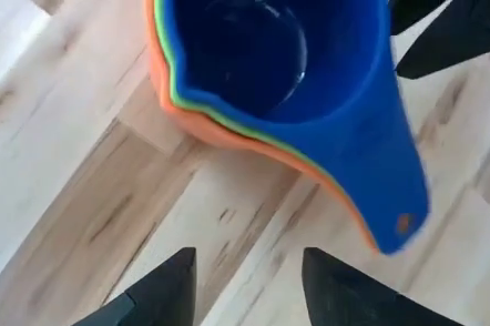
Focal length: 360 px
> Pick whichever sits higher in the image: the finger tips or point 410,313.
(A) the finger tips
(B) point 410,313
A
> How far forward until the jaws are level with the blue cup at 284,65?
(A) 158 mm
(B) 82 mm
B
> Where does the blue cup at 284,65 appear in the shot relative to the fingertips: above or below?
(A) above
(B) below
A
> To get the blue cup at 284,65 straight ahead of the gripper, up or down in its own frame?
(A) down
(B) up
B
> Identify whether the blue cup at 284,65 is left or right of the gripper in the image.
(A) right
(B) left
A
